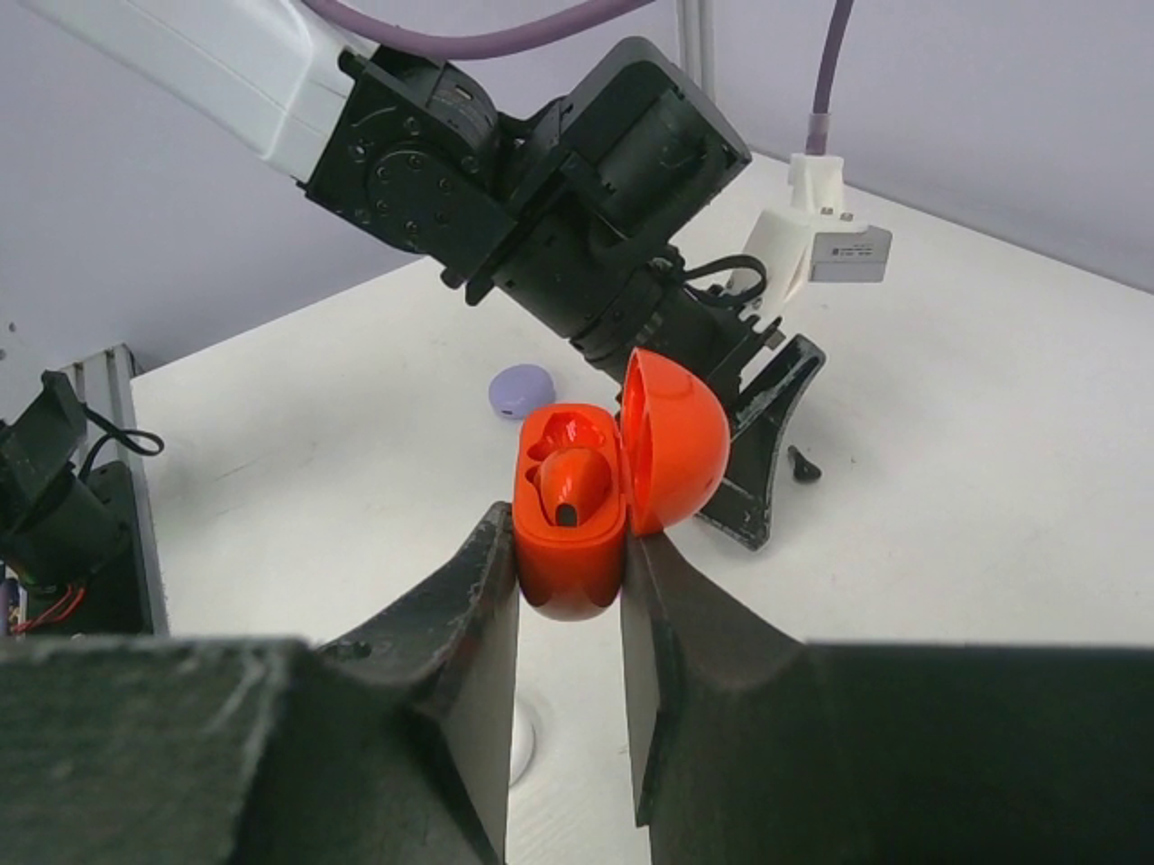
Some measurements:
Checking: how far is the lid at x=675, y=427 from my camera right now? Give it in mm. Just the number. 121
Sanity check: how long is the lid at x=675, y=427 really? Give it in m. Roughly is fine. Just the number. 0.03
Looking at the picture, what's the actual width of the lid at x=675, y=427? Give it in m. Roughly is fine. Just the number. 0.02
